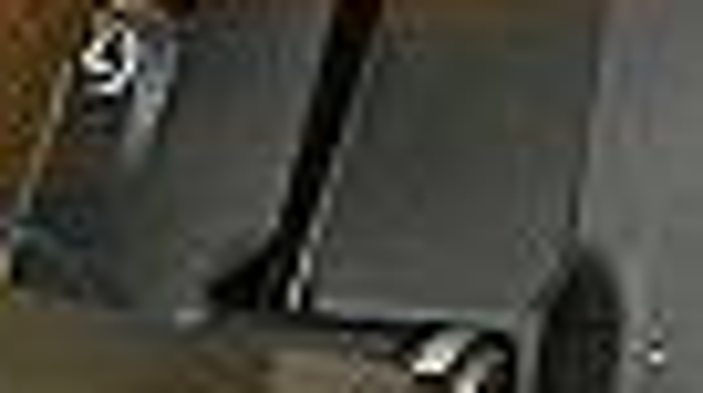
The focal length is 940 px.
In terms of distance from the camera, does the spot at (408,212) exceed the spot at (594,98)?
Yes.

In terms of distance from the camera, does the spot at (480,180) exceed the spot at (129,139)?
No.

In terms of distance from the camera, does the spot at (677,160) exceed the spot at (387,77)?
No.

